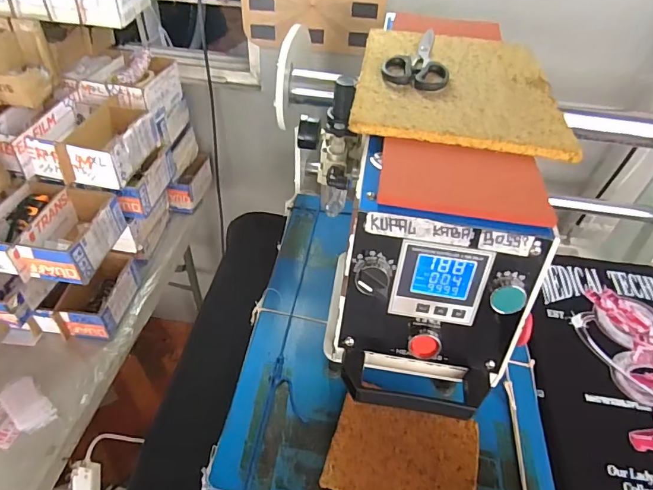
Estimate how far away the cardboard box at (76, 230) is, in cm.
72.9
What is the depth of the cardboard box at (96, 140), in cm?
80.3
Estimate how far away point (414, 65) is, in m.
0.483
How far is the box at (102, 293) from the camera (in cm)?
85.4
